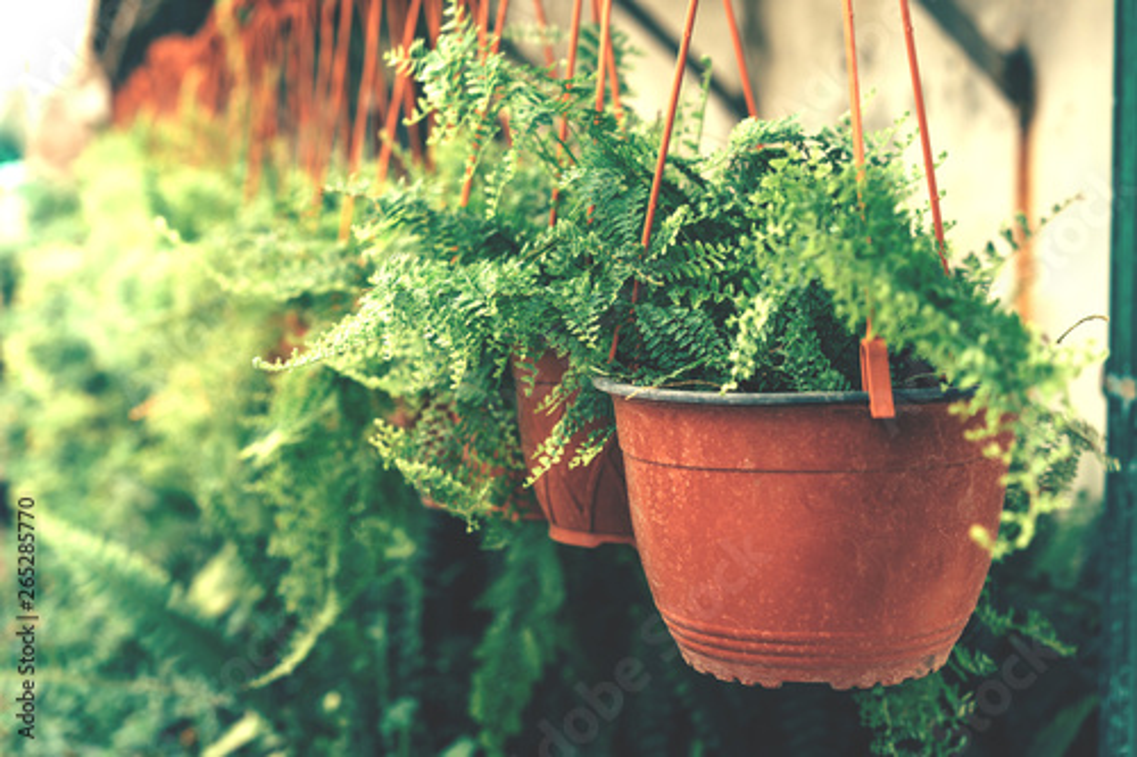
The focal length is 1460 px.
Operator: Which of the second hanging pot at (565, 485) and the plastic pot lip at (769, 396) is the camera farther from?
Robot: It's the second hanging pot.
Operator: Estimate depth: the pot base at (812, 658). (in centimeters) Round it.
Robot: Roughly 90 cm.
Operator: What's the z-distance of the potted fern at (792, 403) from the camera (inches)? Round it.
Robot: Depth: 34 in.
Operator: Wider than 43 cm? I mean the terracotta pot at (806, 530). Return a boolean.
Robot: False
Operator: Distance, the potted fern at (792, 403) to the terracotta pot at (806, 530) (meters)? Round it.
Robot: About 0.08 m apart.
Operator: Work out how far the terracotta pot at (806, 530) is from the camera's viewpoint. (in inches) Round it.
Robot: The terracotta pot at (806, 530) sits about 35 in away.
